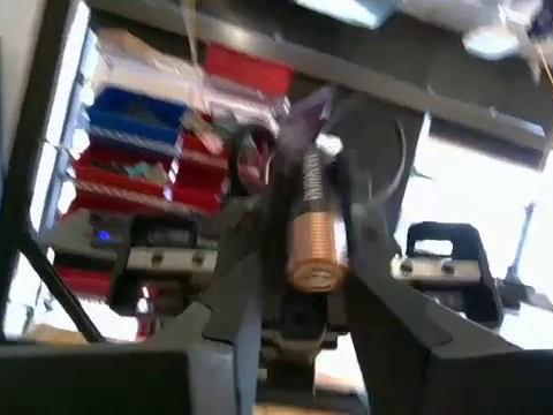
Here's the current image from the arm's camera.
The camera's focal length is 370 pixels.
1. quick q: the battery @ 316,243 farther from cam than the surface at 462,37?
Nope.
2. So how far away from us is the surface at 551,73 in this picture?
359.0 cm.
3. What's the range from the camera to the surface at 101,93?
220.1 cm.
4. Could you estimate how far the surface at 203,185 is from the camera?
228.0 cm.
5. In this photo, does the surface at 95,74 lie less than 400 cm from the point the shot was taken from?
Yep.
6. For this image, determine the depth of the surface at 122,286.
18.2 cm.
